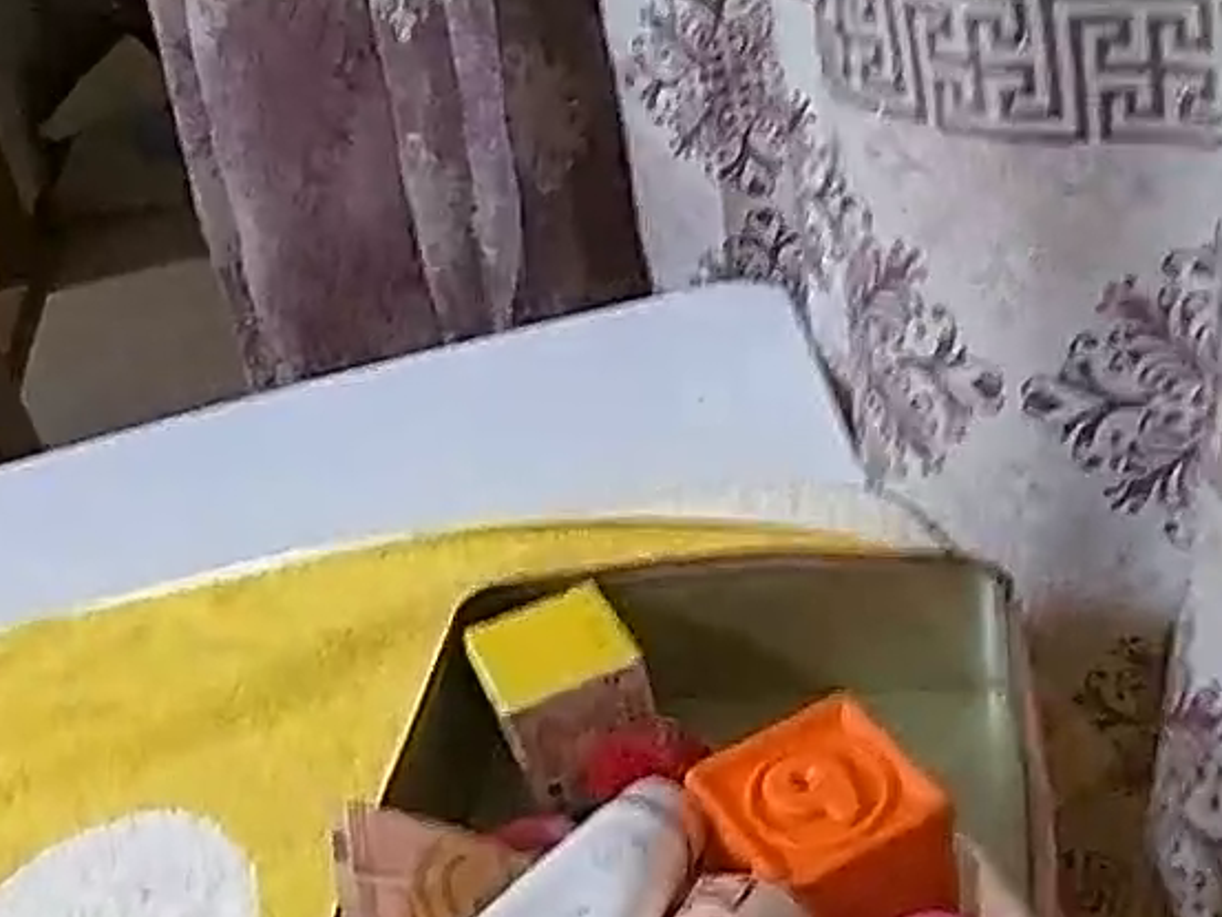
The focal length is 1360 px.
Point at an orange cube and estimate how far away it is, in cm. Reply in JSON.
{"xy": [836, 816], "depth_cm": 34.5}
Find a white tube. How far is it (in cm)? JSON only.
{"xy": [560, 915], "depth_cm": 31.8}
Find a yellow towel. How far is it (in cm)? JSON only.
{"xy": [18, 739], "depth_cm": 50.4}
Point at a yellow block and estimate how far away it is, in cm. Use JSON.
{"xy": [549, 650], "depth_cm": 41.0}
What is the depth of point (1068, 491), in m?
0.464
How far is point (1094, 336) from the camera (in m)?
0.419
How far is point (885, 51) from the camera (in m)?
0.388
